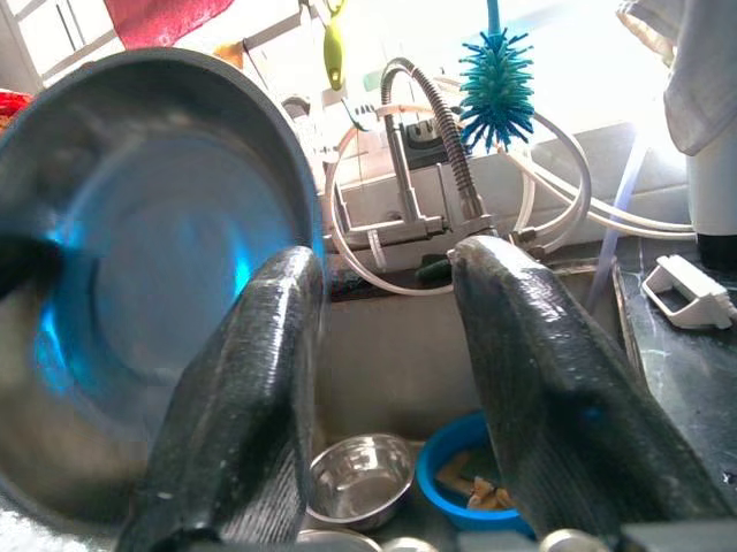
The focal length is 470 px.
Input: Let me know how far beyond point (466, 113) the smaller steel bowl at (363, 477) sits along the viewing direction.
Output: Around 224 mm deeper.
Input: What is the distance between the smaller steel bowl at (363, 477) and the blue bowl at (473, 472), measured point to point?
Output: Best guess: 140 mm.
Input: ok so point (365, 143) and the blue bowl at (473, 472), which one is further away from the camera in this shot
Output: Point (365, 143), I'd say.
